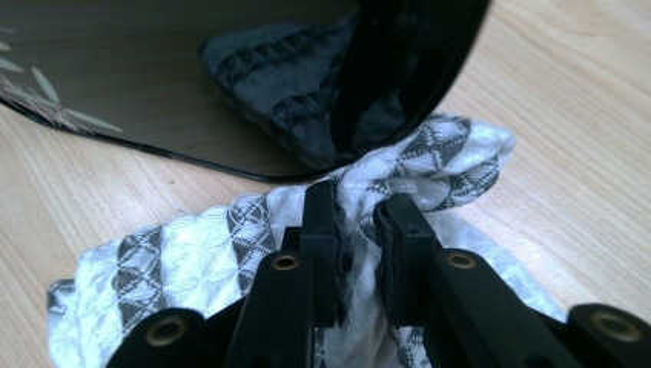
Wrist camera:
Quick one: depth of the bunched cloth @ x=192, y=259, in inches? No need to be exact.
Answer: 4in.
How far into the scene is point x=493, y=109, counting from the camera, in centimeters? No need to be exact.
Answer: 14cm.
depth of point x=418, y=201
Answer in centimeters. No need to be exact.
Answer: 9cm.
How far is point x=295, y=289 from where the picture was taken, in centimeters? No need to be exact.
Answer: 6cm.
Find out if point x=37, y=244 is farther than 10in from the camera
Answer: No.
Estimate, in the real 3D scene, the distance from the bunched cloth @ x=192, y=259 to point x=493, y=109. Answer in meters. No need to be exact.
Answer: 0.13m.
